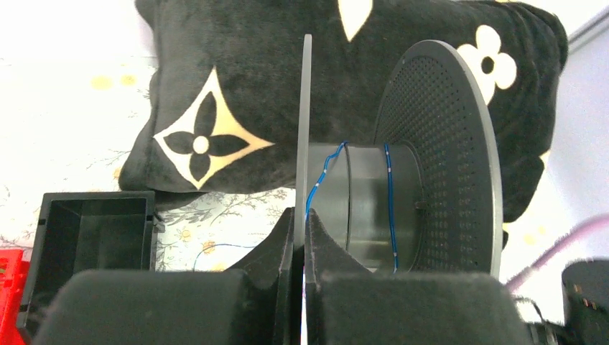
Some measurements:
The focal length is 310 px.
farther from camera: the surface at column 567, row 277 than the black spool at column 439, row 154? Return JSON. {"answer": true}
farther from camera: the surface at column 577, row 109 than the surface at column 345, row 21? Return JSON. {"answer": true}
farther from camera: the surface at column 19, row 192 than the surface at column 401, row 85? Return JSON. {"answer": true}
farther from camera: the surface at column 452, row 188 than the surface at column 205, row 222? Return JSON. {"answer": false}
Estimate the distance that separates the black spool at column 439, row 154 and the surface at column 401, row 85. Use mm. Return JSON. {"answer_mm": 73}
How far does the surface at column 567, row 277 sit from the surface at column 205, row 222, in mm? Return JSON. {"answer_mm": 420}
